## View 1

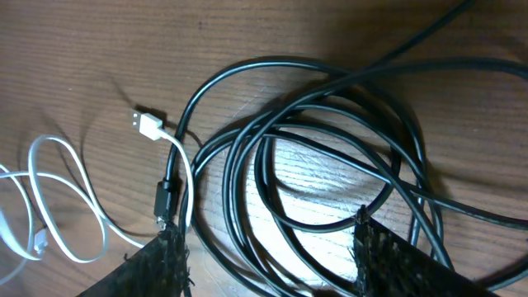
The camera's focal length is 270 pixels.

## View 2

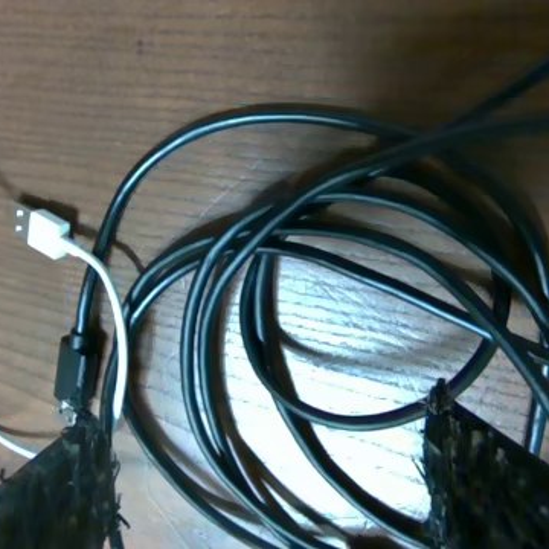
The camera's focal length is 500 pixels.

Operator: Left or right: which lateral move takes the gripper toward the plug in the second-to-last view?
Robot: Left
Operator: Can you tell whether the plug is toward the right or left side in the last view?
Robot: Left
